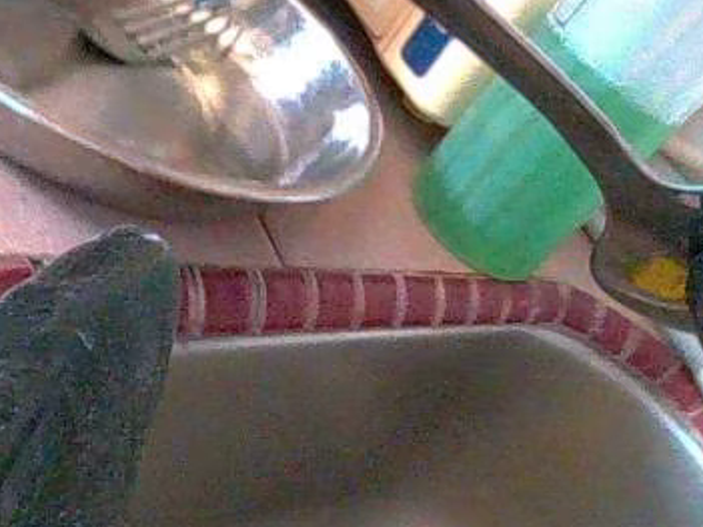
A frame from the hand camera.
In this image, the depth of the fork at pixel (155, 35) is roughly 270 millimeters.
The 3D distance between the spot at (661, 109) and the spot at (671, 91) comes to 7 millimeters.
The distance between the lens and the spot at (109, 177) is 186 millimeters.
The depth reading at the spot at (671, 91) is 251 millimeters.
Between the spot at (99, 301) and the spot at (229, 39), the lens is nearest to the spot at (99, 301).
